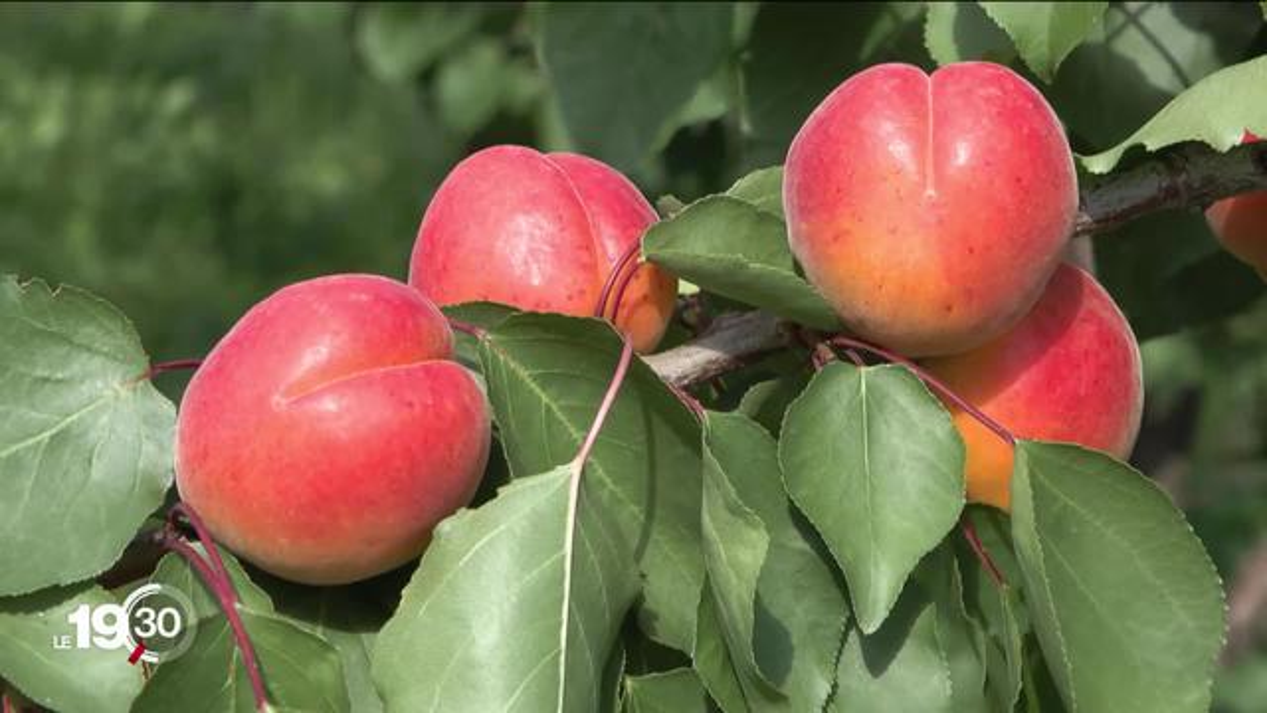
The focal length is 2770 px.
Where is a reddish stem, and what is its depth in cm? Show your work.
Location: (931, 383)
Opposite edges: (838, 335), (1014, 436)
Apparent span = √((1014 − 838)² + (436 − 335)²) = 203 px
Actual span ≈ 3.5 cm
Distance = focal length × actual span / apparent span = 2770 × 3.5 / 203 = 47.8 cm
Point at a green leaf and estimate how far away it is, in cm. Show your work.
Location: (620, 456)
Opposite edges: (521, 317), (691, 638)
Apparent span = √((691 − 521)² + (638 − 317)²) = 363 px
Actual span ≈ 6.2 cm
Distance = focal length × actual span / apparent span = 2770 × 6.2 / 363 = 47.3 cm
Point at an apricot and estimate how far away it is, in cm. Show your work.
Location: (331, 430)
Opposite edges: (216, 537), (446, 327)
Apparent span = √((446 − 216)² + (537 − 327)²) = 311 px
Actual span ≈ 5.2 cm
Distance = focal length × actual span / apparent span = 2770 × 5.2 / 311 = 46.3 cm
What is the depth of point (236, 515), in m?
0.46
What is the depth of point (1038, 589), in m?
0.46
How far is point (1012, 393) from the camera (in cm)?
49.0
